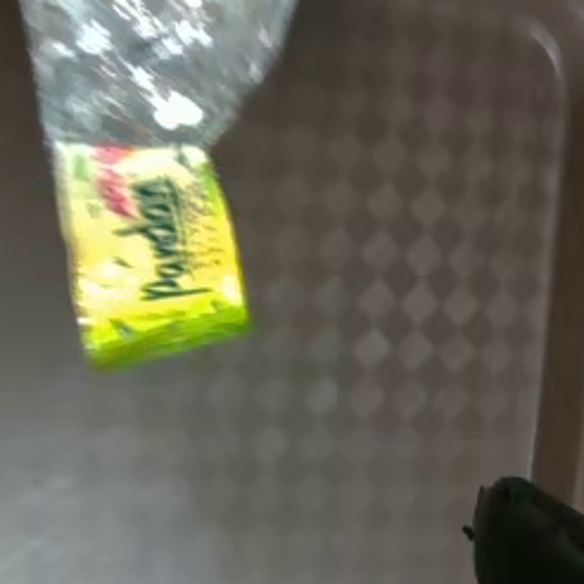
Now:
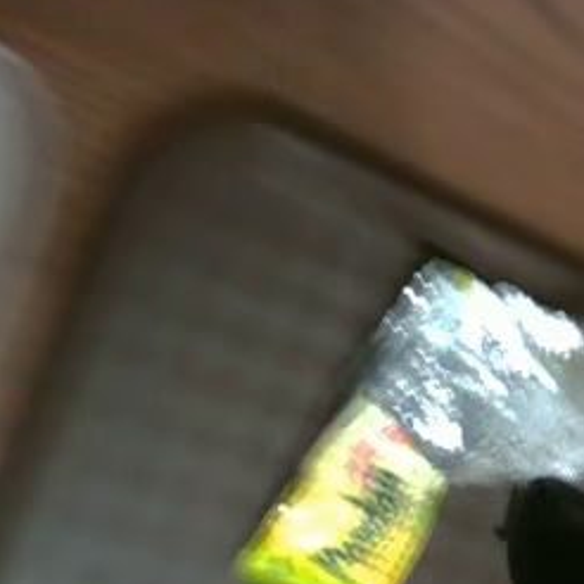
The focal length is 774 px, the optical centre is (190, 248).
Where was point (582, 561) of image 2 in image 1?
on the gripper
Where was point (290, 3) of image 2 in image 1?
out of view
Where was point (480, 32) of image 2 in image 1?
out of view
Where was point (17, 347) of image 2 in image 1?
out of view
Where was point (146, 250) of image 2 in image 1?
out of view
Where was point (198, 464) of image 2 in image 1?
out of view
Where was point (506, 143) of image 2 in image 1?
out of view
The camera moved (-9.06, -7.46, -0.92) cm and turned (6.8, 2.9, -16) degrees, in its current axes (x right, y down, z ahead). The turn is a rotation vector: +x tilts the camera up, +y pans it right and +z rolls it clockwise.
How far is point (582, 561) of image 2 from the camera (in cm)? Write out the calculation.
In image 1: it moves with the camera, so can't triangulate
Depth ~ 7.9 cm
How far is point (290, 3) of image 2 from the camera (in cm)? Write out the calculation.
In image 1: out of view, so can't triangulate
Depth ~ 26.6 cm
